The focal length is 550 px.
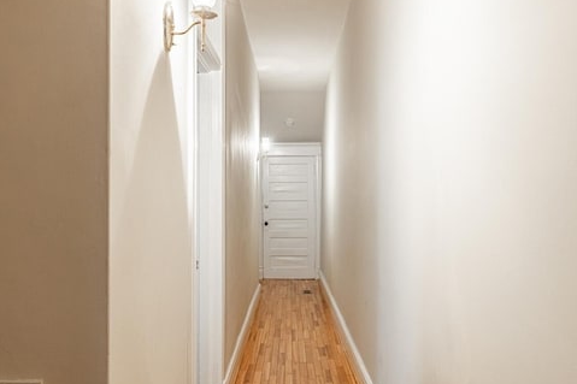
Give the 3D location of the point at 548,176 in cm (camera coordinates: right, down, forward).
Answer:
(49, -3, 106)

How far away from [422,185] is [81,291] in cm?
128

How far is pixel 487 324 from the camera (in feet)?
4.46

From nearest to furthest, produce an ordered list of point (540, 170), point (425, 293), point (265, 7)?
1. point (540, 170)
2. point (425, 293)
3. point (265, 7)

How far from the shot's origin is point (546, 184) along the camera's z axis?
1069mm

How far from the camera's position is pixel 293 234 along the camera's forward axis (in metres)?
8.39

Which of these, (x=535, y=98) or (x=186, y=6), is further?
(x=186, y=6)

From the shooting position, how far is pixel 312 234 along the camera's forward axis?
8.38 m

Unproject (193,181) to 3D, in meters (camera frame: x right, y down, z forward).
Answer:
(-0.39, -0.04, 2.23)

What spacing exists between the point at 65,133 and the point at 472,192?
102cm

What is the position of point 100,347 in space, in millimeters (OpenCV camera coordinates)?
(-408, 337, 1173)

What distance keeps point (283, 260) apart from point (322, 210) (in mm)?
985

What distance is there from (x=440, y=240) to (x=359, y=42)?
2373mm

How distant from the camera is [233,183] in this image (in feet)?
12.9

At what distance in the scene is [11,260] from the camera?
3.84 feet

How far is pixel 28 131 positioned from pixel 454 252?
1.18m

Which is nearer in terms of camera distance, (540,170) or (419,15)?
(540,170)

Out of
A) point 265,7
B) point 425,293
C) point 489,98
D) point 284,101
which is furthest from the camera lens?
point 284,101

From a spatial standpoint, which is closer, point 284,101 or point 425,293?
point 425,293

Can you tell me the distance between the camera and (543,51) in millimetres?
1086

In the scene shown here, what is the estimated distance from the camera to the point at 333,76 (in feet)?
20.1

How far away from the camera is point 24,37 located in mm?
1186

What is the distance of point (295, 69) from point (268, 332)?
10.4 feet
